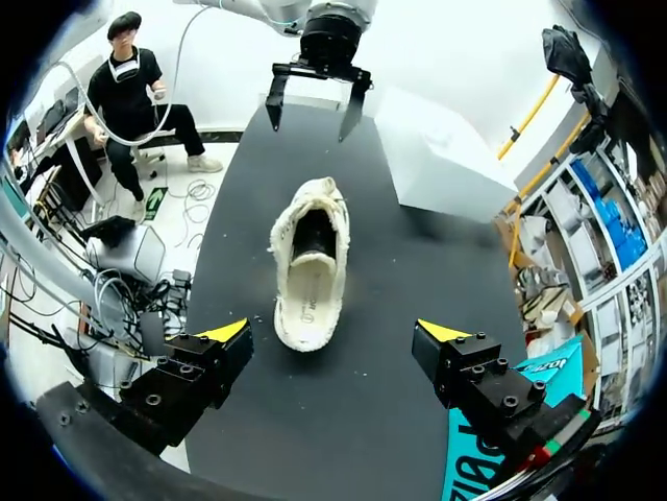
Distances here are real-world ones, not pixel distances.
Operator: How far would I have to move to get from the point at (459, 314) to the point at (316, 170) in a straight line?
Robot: Approx. 398 mm.
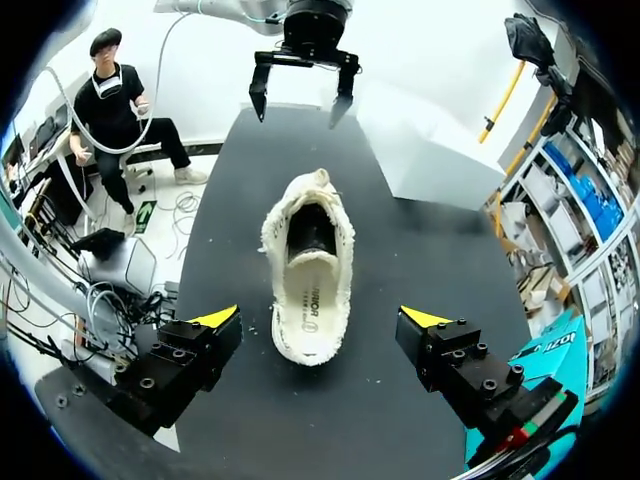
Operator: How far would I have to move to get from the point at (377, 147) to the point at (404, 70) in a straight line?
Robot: Approx. 1204 mm.
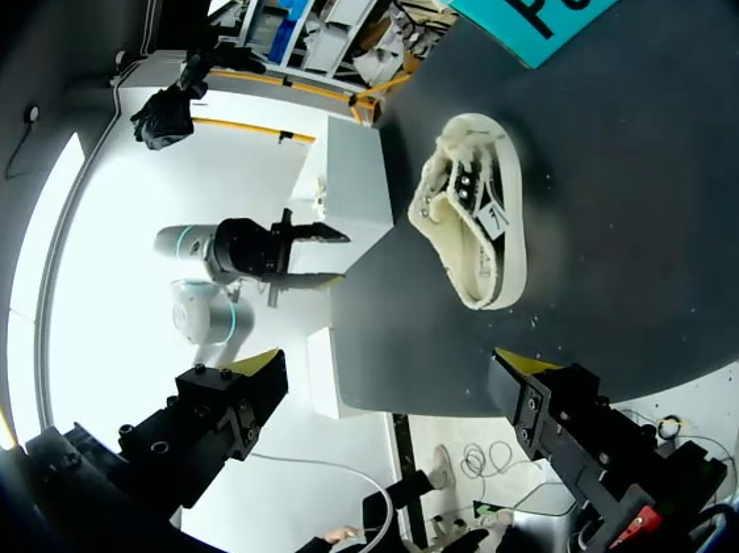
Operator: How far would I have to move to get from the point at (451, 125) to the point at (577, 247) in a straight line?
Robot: Approx. 202 mm.
